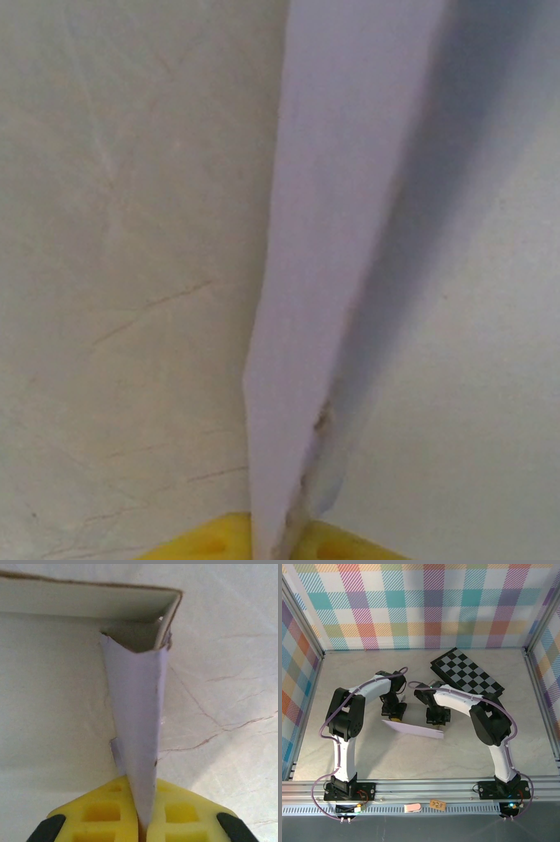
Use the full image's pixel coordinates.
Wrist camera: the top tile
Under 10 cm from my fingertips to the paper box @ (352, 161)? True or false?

True

